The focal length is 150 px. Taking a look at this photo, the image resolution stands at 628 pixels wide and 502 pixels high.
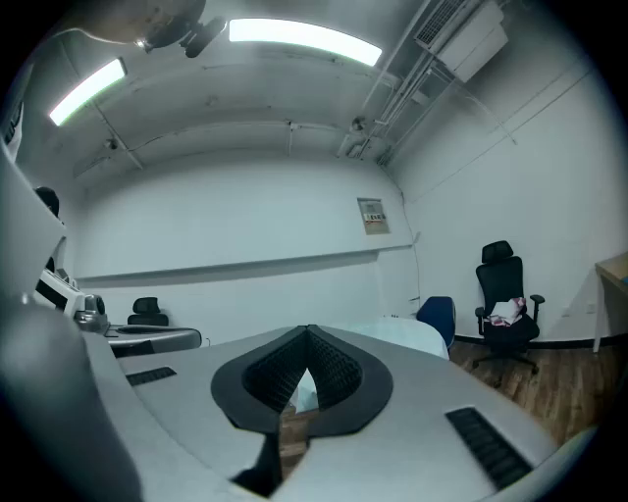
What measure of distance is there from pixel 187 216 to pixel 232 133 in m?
1.092

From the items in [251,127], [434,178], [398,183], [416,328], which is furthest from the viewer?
[398,183]

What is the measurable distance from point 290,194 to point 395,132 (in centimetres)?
199.4

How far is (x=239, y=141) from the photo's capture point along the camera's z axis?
1508 mm

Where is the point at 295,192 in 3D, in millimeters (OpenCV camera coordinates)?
(-199, -685, 1679)

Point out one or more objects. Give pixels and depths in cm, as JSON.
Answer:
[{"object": "tablecloth", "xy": [406, 335], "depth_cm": 74.3}]

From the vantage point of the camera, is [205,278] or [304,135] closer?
[205,278]

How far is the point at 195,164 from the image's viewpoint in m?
1.444

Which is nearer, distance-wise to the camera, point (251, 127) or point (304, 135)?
point (251, 127)

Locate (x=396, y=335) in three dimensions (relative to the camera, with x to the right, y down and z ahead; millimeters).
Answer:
(528, 535, 784)

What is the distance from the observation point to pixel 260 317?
1422 mm

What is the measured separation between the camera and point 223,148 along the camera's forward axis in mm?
1529

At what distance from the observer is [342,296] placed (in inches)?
66.23

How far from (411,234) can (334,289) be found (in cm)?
146.9

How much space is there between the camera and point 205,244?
1298 millimetres

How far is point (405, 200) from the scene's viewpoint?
2.049 meters

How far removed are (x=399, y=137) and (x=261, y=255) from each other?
8.571 ft

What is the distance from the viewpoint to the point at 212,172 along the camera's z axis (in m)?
1.480
